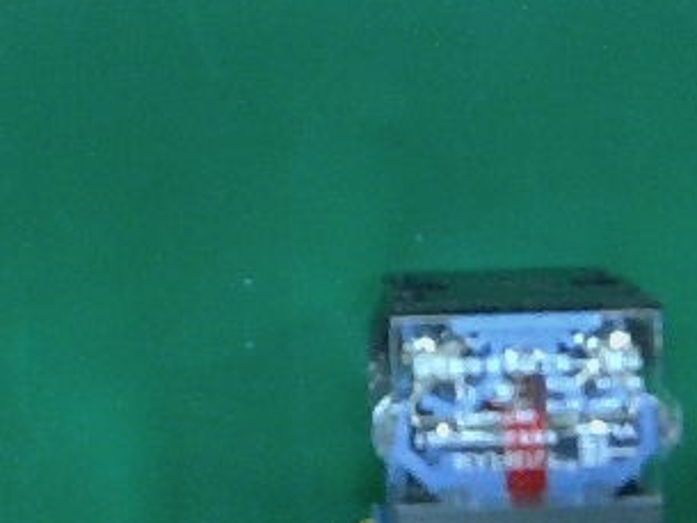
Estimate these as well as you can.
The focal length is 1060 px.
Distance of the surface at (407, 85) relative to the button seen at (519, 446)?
0.050 m.
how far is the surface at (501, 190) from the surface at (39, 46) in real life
0.065 m.
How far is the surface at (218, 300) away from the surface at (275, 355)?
0.011 m.
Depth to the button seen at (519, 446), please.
0.135 m.
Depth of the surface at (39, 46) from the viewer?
0.142 m.
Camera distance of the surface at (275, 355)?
0.150 m.
